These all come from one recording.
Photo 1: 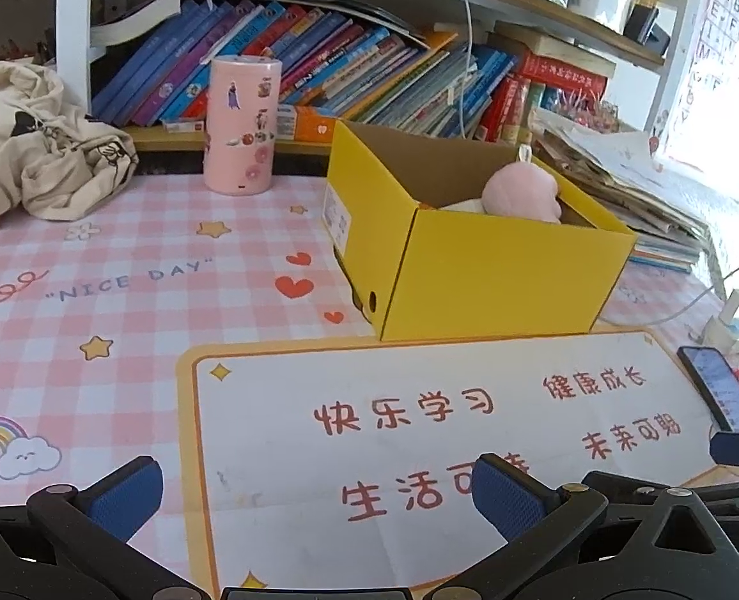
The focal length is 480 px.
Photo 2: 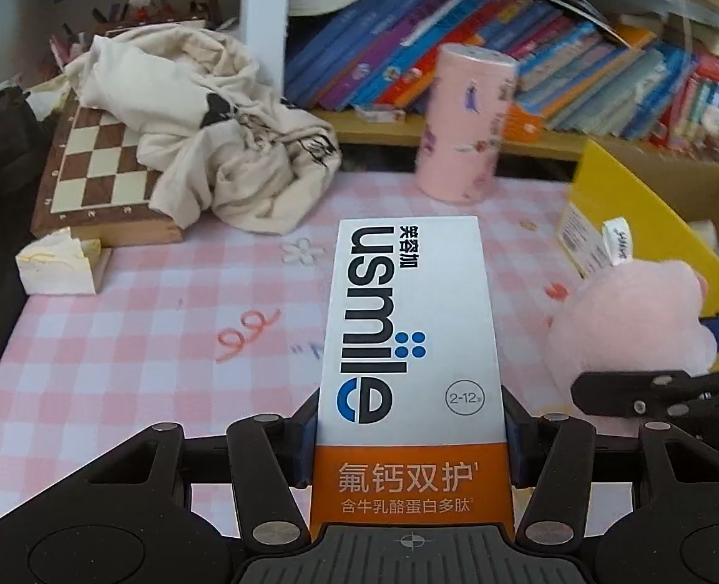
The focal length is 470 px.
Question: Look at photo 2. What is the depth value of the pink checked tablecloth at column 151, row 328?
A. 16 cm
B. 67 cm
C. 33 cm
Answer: C

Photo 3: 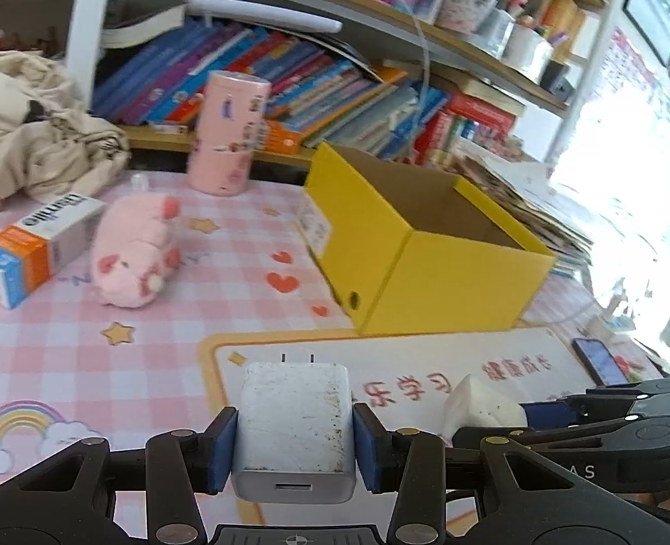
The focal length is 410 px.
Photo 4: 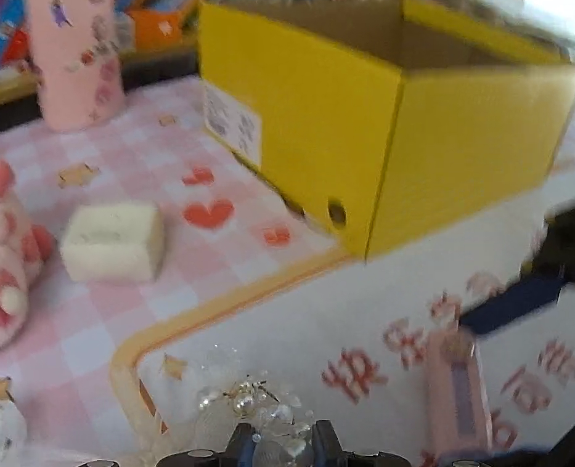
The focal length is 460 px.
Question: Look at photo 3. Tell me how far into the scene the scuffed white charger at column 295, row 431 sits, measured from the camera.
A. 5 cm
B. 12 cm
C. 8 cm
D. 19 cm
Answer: B

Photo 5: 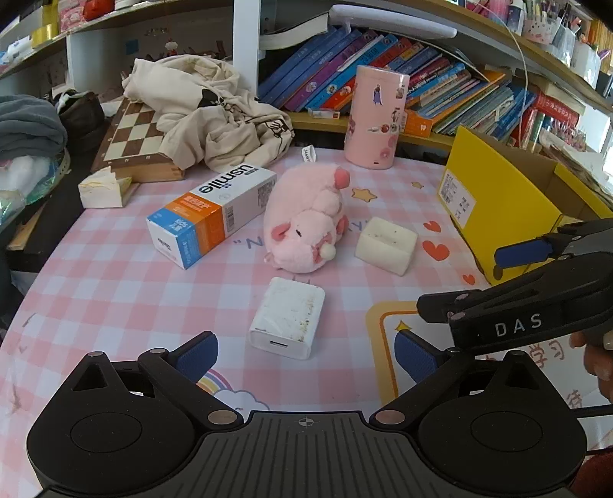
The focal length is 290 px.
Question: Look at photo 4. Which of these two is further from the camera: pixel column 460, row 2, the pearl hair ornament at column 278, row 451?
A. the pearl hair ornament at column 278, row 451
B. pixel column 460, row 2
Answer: B

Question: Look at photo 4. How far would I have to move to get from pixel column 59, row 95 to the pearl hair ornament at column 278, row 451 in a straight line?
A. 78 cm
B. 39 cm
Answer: B

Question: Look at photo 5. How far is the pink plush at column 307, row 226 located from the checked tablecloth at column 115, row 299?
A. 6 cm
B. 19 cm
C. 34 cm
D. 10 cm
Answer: B

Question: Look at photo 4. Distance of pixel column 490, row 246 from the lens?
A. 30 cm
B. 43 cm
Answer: A

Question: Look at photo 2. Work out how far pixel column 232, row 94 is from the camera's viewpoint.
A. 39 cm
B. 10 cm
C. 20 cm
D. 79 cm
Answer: A

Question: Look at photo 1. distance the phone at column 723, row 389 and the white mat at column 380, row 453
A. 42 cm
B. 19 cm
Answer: A

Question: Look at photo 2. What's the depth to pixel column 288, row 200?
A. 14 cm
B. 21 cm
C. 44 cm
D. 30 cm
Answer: C

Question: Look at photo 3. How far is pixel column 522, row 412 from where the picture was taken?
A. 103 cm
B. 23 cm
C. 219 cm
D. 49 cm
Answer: B

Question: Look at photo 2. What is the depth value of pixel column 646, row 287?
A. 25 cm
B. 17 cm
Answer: B

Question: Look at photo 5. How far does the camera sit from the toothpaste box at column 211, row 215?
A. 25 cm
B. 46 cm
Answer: A

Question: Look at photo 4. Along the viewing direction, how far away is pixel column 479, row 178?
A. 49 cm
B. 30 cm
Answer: B

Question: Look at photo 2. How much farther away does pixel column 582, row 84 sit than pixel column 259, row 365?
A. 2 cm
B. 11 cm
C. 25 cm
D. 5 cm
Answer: C

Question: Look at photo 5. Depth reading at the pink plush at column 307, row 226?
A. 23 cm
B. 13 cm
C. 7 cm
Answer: A

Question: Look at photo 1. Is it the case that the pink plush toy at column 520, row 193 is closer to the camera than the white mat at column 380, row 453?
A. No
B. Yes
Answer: A

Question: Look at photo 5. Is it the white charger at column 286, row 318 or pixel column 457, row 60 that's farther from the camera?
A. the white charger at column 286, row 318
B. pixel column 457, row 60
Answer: B

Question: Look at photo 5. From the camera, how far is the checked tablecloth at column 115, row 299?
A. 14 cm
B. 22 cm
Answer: B

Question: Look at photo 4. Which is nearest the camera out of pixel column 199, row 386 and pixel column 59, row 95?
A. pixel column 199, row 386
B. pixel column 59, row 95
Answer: A

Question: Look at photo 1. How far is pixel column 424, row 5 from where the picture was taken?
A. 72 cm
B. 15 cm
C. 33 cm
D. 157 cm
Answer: A

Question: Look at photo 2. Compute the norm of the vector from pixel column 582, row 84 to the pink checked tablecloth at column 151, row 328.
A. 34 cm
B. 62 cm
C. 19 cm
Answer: B

